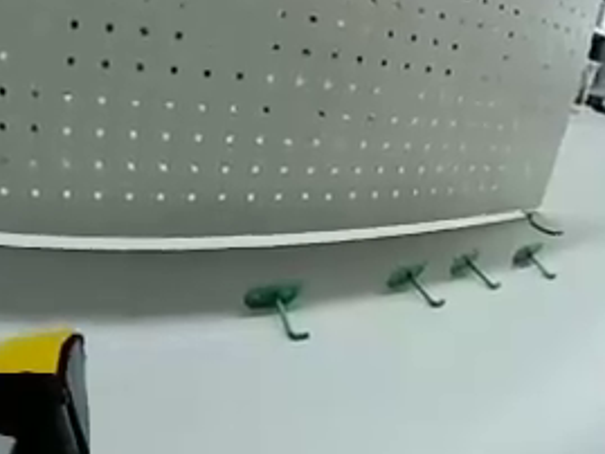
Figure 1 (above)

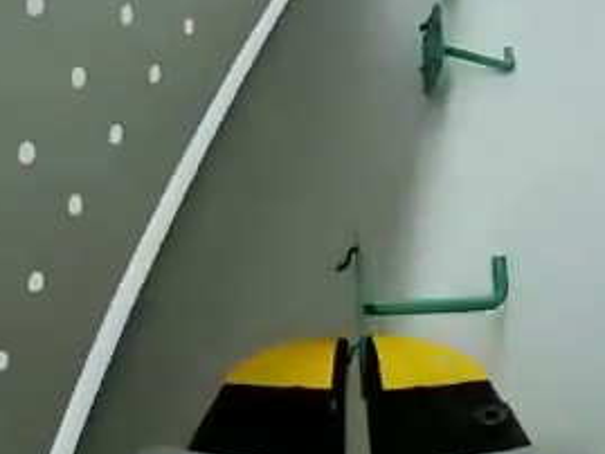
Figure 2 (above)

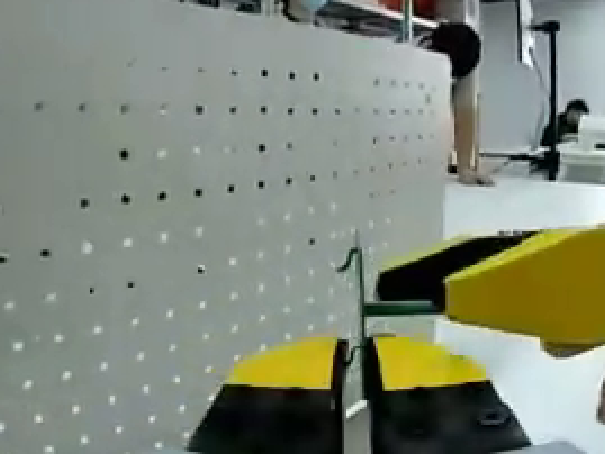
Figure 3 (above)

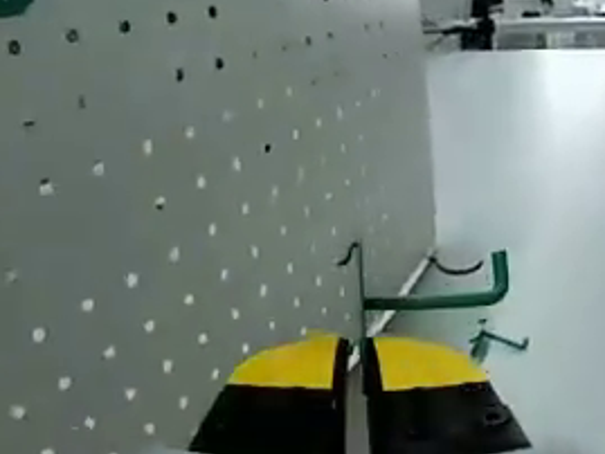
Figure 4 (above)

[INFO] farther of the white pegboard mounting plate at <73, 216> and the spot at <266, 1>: the spot at <266, 1>
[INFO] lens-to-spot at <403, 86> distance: 39.6cm
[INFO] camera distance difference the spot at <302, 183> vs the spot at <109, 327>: 10.1cm
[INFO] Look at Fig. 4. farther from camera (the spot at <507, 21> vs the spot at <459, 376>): the spot at <507, 21>
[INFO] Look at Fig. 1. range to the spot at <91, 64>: 29.9cm
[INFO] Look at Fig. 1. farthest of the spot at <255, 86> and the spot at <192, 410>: the spot at <255, 86>
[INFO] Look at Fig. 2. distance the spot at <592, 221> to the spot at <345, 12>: 15.5cm
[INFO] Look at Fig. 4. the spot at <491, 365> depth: 35.1cm
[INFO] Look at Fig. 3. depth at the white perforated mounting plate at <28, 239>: 22.5cm
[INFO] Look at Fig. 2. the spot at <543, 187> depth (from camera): 16.6cm
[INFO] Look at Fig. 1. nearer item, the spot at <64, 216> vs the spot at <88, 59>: the spot at <88, 59>
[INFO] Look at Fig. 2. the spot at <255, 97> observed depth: 20.4cm
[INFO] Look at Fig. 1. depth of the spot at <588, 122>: 147.9cm
